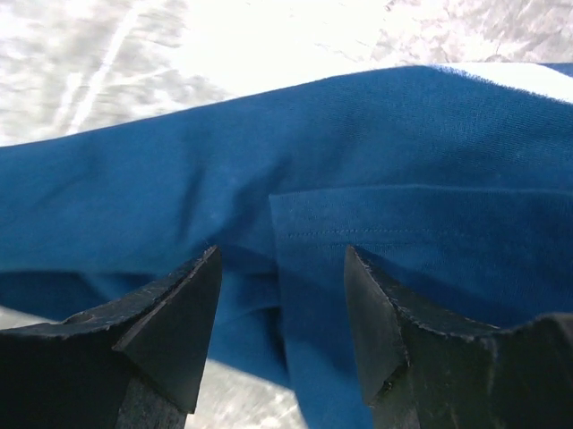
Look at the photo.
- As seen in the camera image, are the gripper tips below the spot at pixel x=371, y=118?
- Yes
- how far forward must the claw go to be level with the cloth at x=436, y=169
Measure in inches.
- 0.8 inches
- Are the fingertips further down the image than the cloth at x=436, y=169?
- Yes
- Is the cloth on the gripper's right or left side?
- Right
